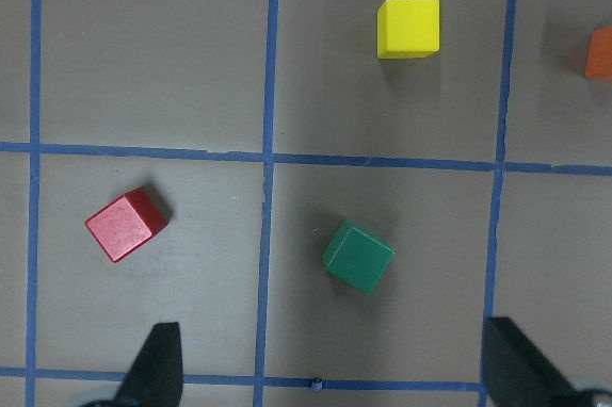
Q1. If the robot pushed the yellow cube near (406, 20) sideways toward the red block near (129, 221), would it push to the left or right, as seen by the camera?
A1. left

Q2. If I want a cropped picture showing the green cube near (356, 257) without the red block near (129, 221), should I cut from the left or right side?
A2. left

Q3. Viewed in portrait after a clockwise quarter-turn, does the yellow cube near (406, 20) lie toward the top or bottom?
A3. bottom

